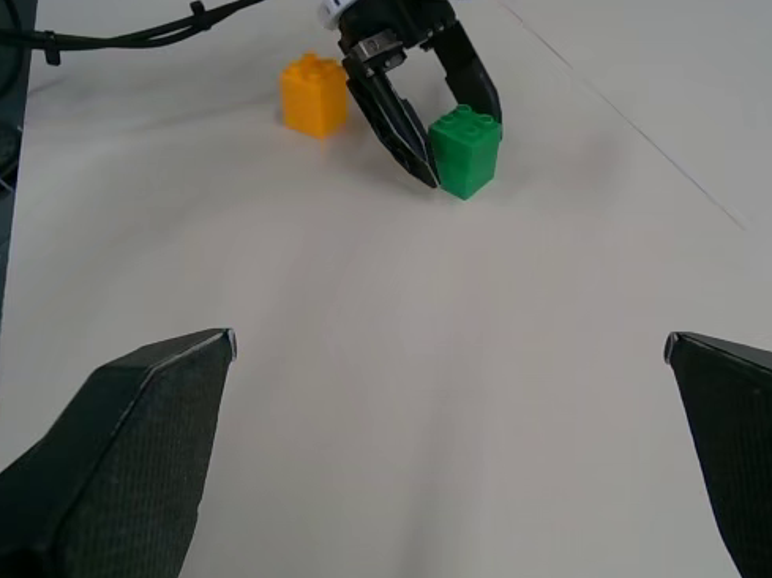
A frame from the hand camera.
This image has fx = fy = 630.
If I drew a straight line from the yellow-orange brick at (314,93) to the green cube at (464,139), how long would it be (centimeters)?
about 9.8 centimeters
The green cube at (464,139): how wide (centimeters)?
about 3.5 centimeters
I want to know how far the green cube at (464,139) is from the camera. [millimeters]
about 333 millimeters
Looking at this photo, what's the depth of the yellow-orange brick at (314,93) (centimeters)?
about 36.6 centimeters
